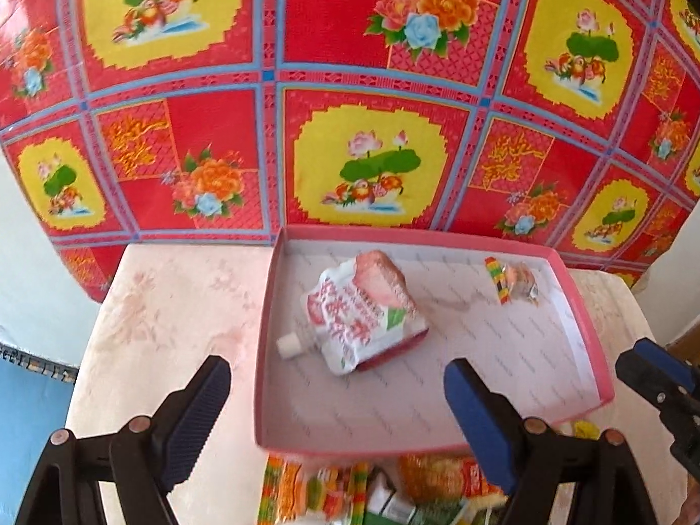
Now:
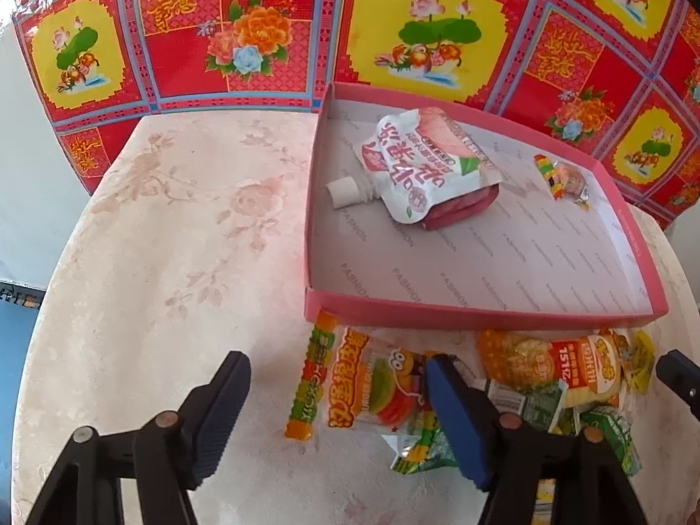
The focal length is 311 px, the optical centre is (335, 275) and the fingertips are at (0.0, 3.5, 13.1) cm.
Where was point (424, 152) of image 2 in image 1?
[358, 305]
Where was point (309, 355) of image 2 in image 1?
[266, 482]
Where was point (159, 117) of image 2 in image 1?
[141, 248]
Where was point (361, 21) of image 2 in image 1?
[303, 165]
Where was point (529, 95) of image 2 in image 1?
[475, 205]
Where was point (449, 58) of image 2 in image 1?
[391, 188]
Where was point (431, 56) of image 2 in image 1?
[373, 189]
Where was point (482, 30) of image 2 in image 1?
[422, 157]
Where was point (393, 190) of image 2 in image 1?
[330, 343]
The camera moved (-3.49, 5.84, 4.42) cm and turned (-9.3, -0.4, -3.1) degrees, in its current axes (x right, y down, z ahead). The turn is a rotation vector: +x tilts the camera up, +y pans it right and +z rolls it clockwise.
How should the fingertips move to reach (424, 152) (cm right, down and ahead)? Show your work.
Same point in image 1: (358, 305)
Lens distortion: too large to triangulate
Estimated depth ≈ 16.2 cm
Right of the camera ≈ 5.0 cm
Down from the camera ≈ -7.0 cm
From the fingertips = (right, down, depth) − fingertips = (5.0, -7.0, 16.2) − (0.0, 3.5, 13.1) = (5.0, -10.5, 3.1) cm
Between the fingers? no
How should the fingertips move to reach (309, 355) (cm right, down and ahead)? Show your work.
Same point in image 1: (266, 482)
Lens distortion: too large to triangulate
Estimated depth ≈ 11.7 cm
Right of the camera = (x − centre x) × depth / focal length = (309 − 335) × 11.7 / 311 = -1.0 cm
Down from the camera = (y − centre y) × depth / focal length = (355 − 275) × 11.7 / 311 = 3.0 cm
From the fingertips = (right, down, depth) − fingertips = (-1.0, 3.0, 11.7) − (0.0, 3.5, 13.1) = (-1.0, -0.5, -1.4) cm
Between the fingers? yes
